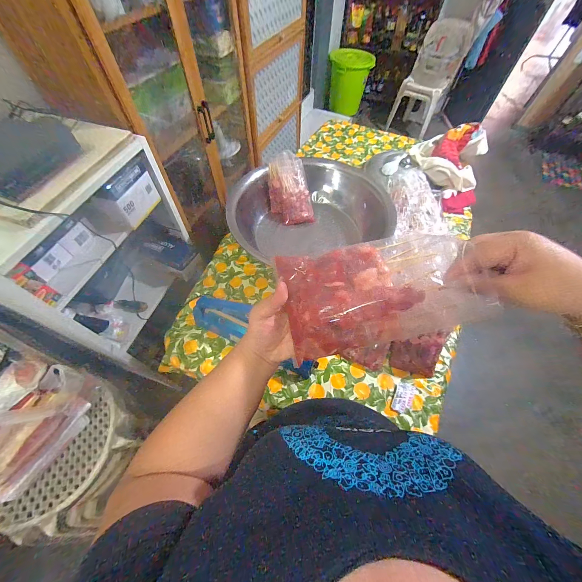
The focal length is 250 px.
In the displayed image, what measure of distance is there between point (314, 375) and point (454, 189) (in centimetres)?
101.0

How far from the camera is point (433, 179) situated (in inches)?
42.37

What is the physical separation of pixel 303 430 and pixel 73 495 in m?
0.80

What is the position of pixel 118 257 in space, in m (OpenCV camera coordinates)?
(-0.605, -0.119, 0.883)

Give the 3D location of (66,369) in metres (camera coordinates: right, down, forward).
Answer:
(-0.589, 0.206, 0.660)

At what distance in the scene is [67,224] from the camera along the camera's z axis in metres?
0.64

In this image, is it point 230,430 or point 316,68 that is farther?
point 316,68

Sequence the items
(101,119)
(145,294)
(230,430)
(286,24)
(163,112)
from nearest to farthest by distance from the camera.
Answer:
(230,430) < (101,119) < (163,112) < (145,294) < (286,24)

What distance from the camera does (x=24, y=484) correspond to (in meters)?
0.64

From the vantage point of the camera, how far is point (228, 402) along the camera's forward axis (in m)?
0.33

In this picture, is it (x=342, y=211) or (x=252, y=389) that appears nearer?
(x=252, y=389)

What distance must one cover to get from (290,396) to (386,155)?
1147 millimetres

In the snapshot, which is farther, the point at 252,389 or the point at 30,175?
the point at 30,175

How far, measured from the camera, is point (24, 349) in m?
0.67

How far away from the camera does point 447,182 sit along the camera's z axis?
1.08 metres

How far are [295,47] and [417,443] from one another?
5.357 feet

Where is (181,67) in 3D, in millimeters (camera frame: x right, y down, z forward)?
(-323, -661, 744)

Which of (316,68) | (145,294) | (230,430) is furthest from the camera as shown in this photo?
(316,68)

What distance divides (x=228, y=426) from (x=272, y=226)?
861mm

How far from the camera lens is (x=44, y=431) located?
2.119 ft

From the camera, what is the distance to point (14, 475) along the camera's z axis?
615 millimetres

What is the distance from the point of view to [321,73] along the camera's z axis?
7.298ft

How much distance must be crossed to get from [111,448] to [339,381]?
67.6cm
